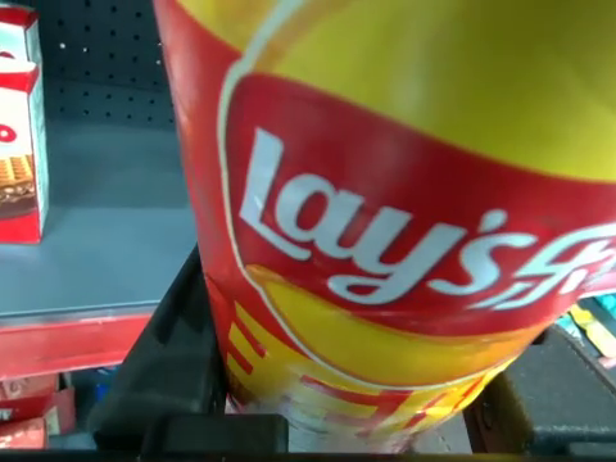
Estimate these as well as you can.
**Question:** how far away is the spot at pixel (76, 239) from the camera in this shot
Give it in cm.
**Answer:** Roughly 35.5 centimeters from the viewpoint.

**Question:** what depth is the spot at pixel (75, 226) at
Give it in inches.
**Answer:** Roughly 14.3 inches.

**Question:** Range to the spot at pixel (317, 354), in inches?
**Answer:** Close to 2.5 inches.

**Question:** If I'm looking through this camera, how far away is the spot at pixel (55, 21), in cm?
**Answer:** Looks like 41.3 centimeters.

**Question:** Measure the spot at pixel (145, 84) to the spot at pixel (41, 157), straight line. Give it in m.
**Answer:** The distance is about 0.195 meters.

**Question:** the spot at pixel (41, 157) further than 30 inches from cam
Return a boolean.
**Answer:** false

